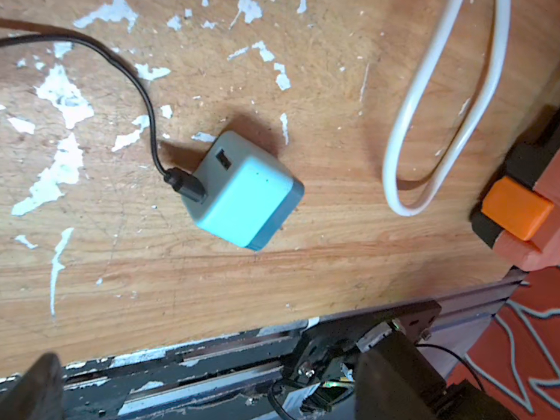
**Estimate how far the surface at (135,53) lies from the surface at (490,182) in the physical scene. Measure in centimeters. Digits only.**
34

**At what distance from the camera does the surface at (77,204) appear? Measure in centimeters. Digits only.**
16

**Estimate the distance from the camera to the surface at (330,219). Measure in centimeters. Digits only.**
28

